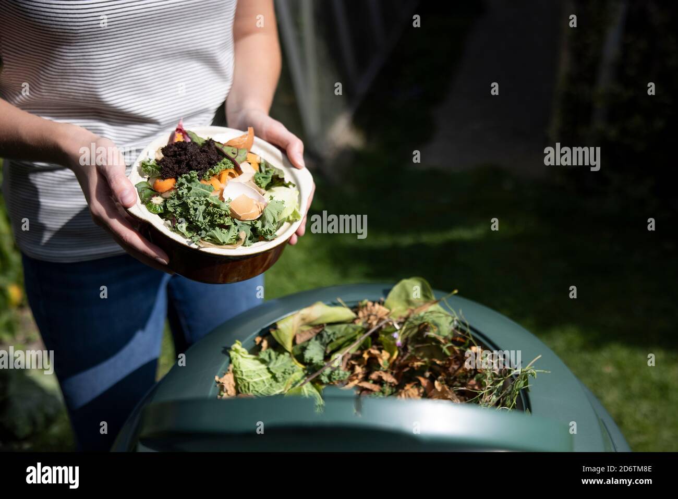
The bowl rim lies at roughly 136 cm from the camera.
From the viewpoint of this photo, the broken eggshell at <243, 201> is 123 cm away.
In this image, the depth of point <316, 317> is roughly 130 cm.
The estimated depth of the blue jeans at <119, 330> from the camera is 142 cm.
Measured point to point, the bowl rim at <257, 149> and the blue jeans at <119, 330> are 34 cm apart.
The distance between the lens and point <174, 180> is 125 cm.
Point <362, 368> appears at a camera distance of 128 cm.
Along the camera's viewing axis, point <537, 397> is 117 cm out.
